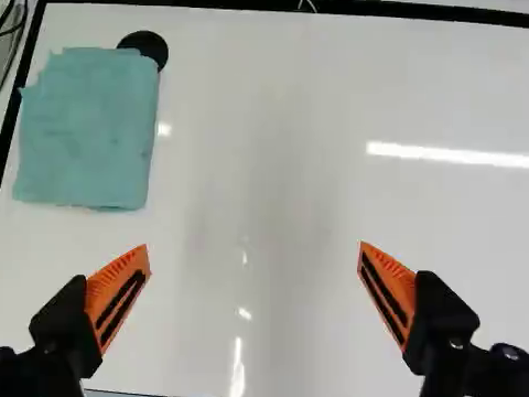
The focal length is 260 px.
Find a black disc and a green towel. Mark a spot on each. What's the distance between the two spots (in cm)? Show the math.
Black disc: at (152, 46), depth ≈ 43.2 cm
Green towel: at (89, 109), depth ≈ 39.6 cm
Offset in the image plane ≈ 14.1 cm
Depth offset = 43.2 − 39.6 = 3.6 cm
Distance = √(offset in the image plane² + depth offset²) = √(14.1² + 3.6²) = 14.6 cm
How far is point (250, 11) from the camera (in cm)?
44.2
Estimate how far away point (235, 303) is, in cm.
36.0
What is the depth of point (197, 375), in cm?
34.4
